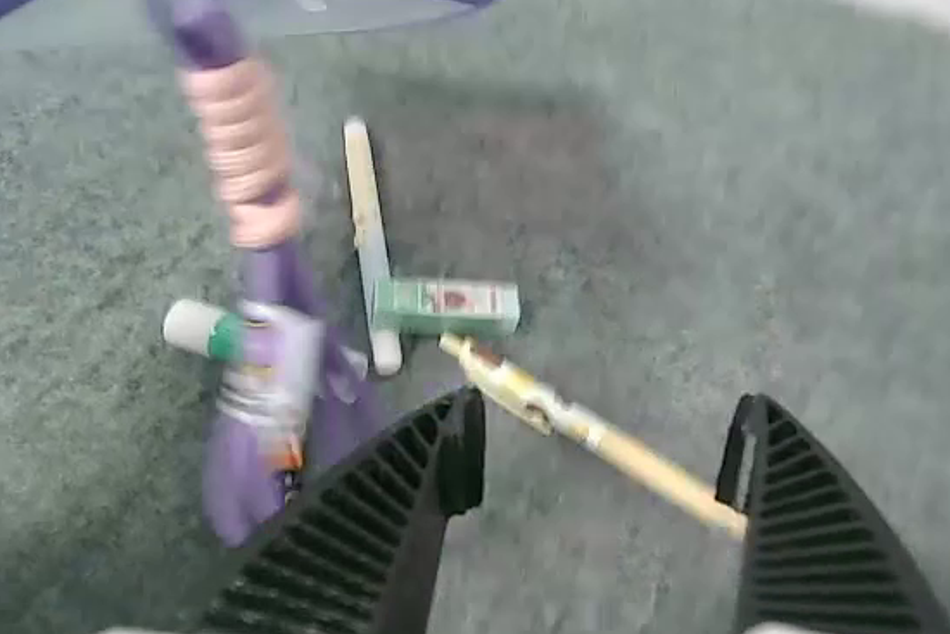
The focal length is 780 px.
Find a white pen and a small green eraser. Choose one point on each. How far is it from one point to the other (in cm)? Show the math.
White pen: pixel (358, 154), depth ~ 37.9 cm
Small green eraser: pixel (408, 304), depth ~ 31.1 cm
Gap in the image plane ~ 7.9 cm
Depth gap = 37.9 - 31.1 = 6.8 cm
Total distance = sqrt(gap in the image plane**2 + depth gap**2) = sqrt(7.9**2 + 6.8**2) = 10.4 cm
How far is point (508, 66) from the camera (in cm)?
43.4
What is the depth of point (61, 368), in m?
0.317
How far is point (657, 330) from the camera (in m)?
0.334
